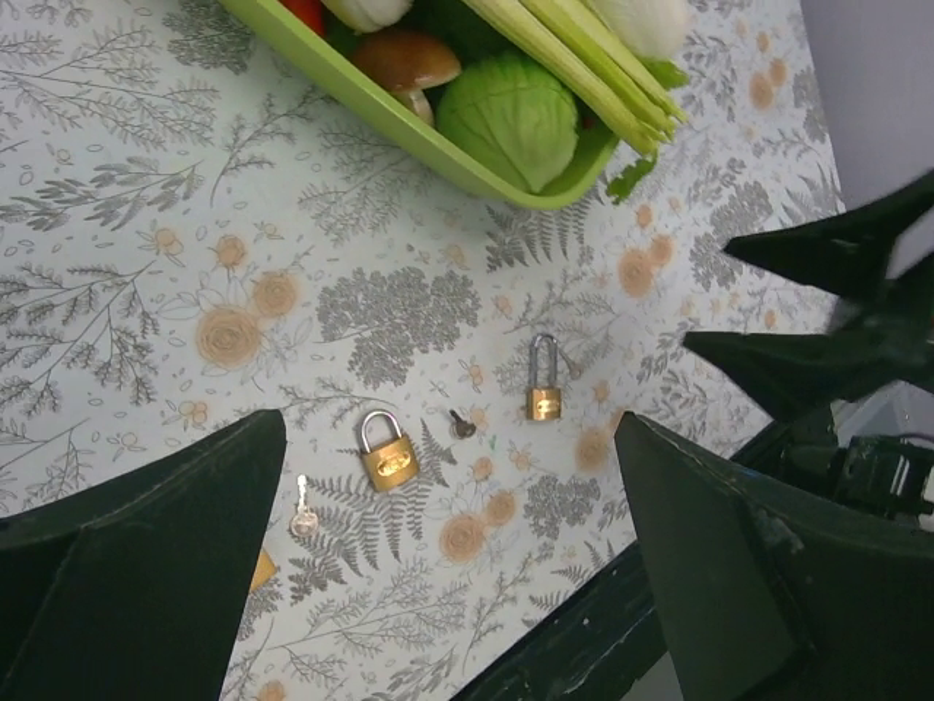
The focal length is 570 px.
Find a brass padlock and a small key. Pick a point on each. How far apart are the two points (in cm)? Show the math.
Brass padlock: pixel (390, 463), depth ≈ 41.5 cm
Small key: pixel (302, 525), depth ≈ 39.7 cm
Offset in the image plane ≈ 7.1 cm
Depth offset = 41.5 - 39.7 = 1.8 cm
Total distance = sqrt(offset in the image plane^2 + depth offset^2) = sqrt(7.1^2 + 1.8^2) = 7.3 cm
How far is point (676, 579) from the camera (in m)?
0.11
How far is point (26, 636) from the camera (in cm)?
6.2
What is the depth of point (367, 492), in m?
0.42
